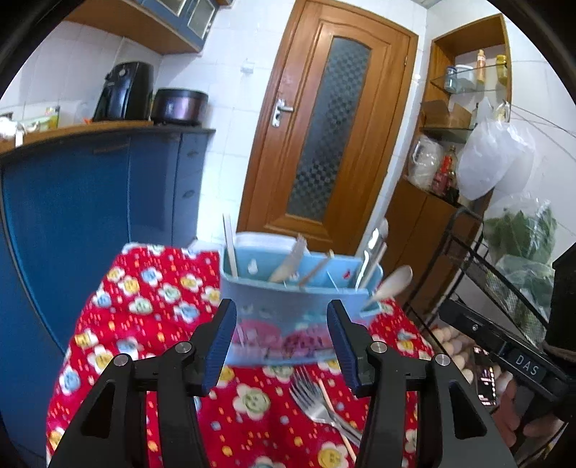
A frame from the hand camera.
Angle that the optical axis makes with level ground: 23 deg
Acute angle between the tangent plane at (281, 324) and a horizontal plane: 88 deg
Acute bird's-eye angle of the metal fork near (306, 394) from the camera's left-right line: 47 deg
